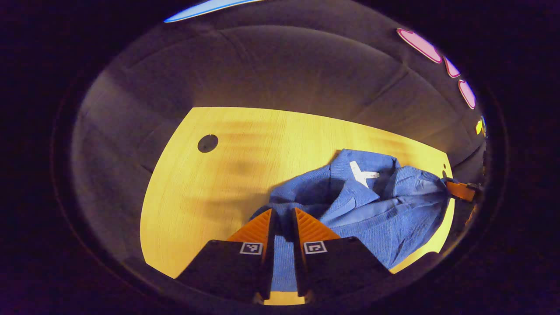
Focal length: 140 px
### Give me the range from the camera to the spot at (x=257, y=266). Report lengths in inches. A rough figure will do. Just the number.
2

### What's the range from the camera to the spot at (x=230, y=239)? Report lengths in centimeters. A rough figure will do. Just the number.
9

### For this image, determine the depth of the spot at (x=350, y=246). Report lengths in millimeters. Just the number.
65

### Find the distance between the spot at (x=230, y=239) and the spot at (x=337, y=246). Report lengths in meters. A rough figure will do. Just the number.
0.08

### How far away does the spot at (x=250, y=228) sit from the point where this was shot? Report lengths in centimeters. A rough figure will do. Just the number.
10

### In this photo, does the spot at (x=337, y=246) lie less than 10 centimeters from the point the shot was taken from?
Yes.

